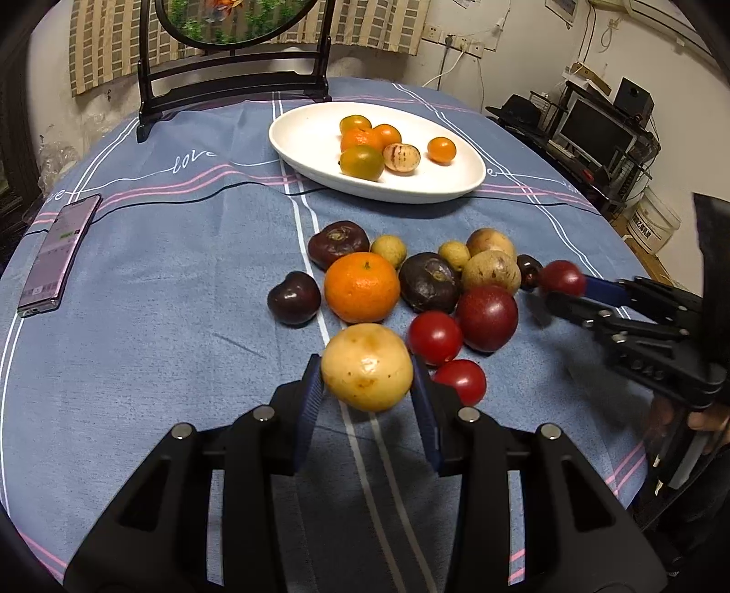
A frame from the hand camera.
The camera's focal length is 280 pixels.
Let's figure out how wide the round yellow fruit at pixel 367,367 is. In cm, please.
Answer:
3.3 centimeters
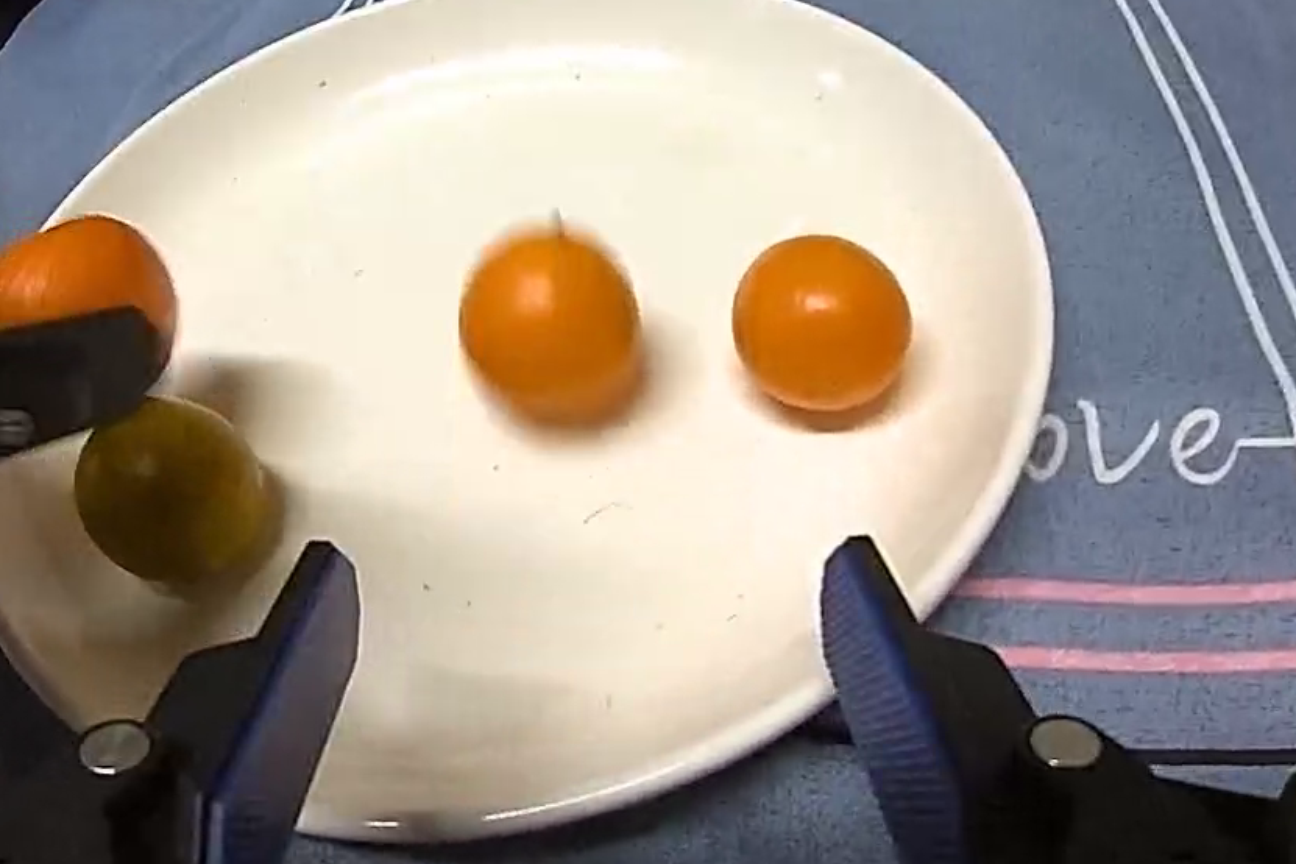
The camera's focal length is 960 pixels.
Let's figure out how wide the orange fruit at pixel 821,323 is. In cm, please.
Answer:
3.6 centimeters
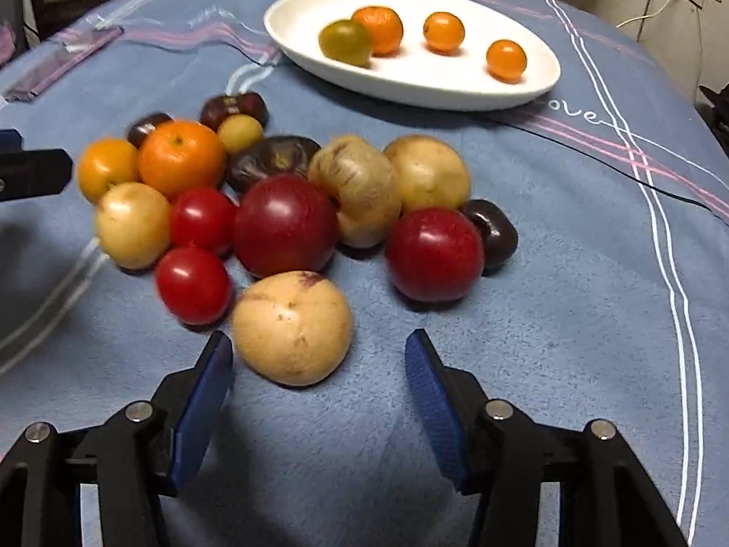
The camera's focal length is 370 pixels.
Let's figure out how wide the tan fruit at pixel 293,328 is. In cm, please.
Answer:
4.1 centimeters
